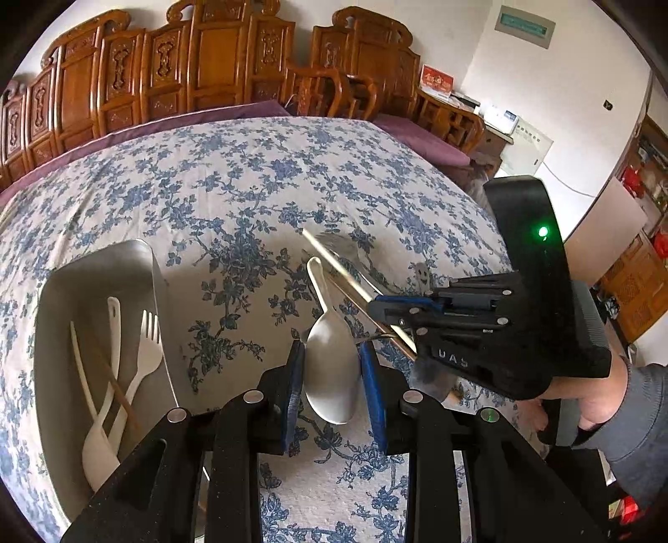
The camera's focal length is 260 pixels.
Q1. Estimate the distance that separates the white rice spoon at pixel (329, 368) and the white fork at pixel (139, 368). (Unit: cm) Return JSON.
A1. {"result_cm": 14.6}

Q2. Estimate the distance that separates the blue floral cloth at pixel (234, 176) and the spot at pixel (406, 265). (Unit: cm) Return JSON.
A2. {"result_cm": 26.3}

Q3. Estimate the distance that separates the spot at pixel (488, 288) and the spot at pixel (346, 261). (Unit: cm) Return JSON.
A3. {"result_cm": 14.1}

